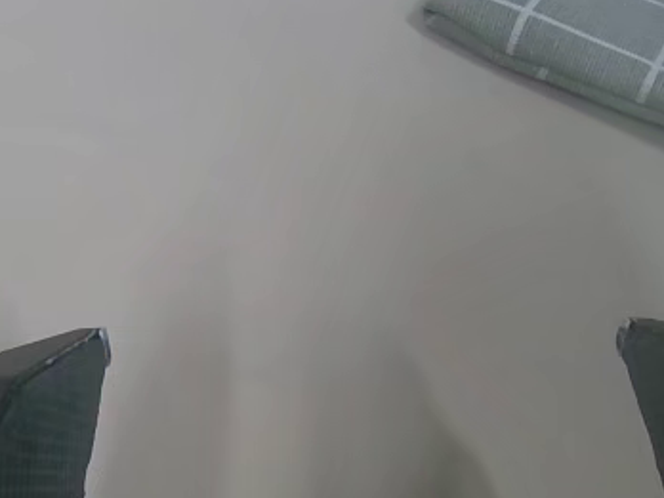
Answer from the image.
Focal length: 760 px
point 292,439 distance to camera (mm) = 122
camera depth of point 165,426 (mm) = 120
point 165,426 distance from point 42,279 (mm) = 37
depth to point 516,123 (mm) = 187
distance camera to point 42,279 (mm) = 134
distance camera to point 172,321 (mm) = 133
